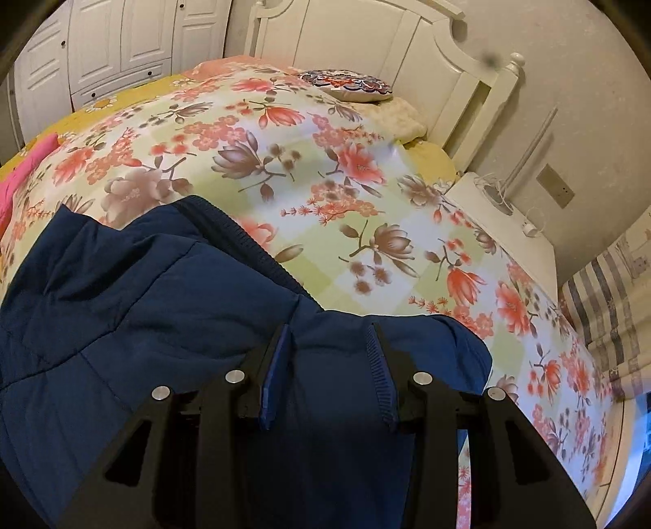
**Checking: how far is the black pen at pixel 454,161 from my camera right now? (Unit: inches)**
can't see any black pen

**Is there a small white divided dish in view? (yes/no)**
no

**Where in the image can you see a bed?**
366,228

